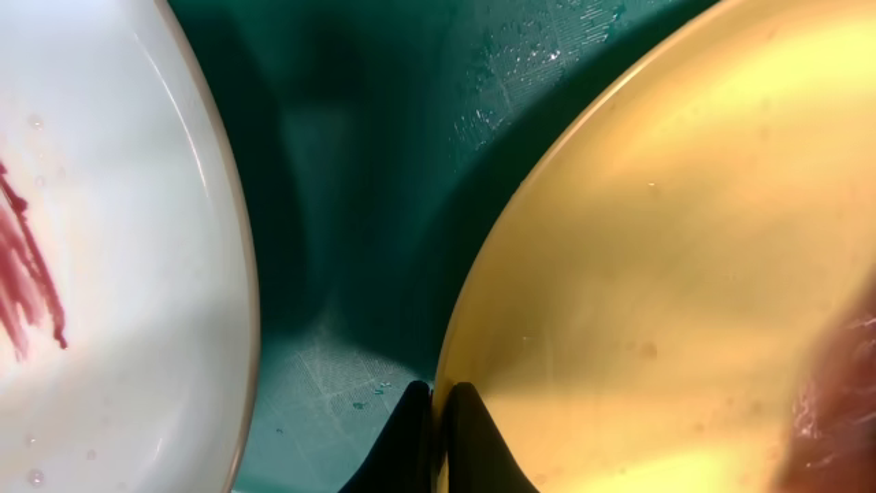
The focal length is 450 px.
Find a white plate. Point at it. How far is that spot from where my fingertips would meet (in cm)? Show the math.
Where the fingertips would meet: pixel (436, 405), depth ~ 9.5 cm
White plate: pixel (111, 274), depth ~ 8.5 cm
Forward = object depth - fingertip depth = 8.5 - 9.5 = -1.0 cm
Right of the fingertips ~ -6.2 cm
Down from the fingertips ~ -2.9 cm
Straight-line distance = sqrt(forward**2 + right**2 + down**2) = sqrt((-1.0)**2 + (-6.2)**2 + (-2.9)**2) = 6.9 cm
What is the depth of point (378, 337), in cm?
9.9
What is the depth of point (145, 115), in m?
0.078
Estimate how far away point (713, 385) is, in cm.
10.4
